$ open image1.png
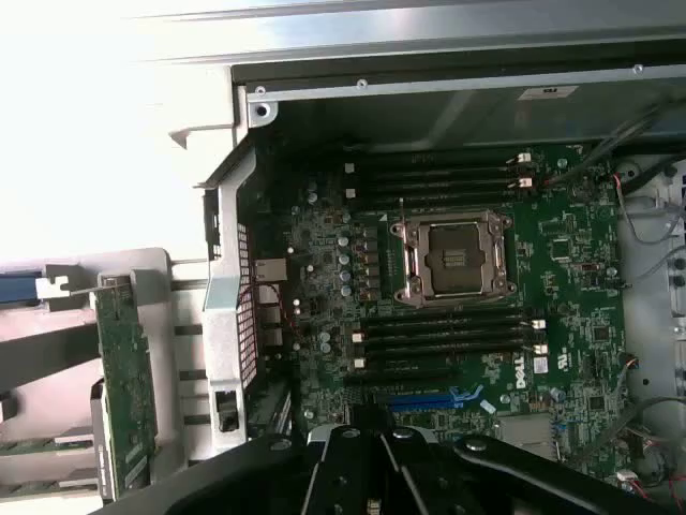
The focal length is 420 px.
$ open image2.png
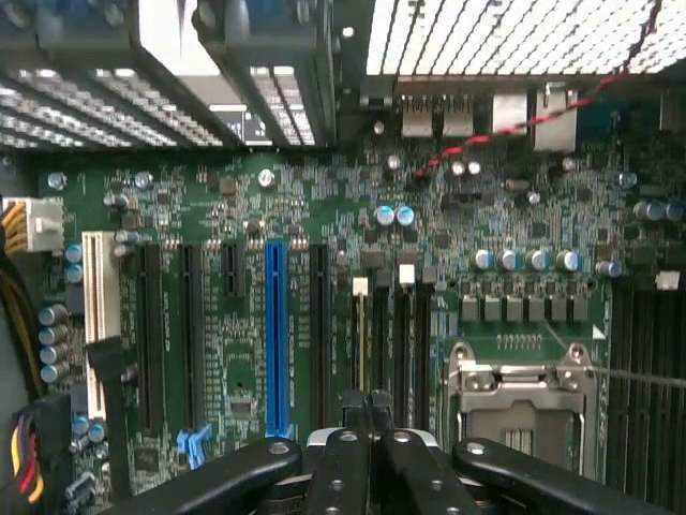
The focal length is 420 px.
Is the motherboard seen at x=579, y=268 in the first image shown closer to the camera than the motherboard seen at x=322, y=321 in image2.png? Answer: Nope.
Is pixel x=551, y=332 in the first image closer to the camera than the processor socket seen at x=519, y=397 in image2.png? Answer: Nope.
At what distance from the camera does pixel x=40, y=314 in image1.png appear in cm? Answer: Roughly 36.1 cm.
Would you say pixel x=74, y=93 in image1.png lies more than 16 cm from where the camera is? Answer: Yep.
